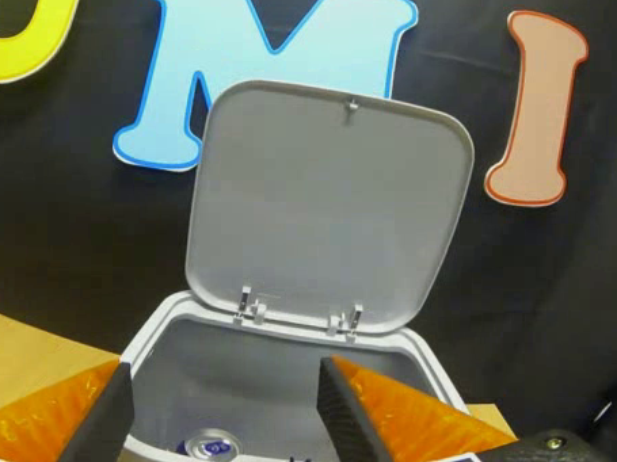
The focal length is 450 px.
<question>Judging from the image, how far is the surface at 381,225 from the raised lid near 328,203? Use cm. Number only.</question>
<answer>4.3</answer>
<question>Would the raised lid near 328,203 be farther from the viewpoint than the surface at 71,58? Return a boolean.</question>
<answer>false</answer>
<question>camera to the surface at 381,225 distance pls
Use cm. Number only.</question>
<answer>30.6</answer>
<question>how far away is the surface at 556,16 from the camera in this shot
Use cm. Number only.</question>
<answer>48.3</answer>
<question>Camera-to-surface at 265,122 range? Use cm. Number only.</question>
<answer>27.7</answer>
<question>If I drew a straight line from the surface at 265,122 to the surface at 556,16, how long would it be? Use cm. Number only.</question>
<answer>52.2</answer>
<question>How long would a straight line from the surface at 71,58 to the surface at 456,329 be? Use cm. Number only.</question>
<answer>70.8</answer>
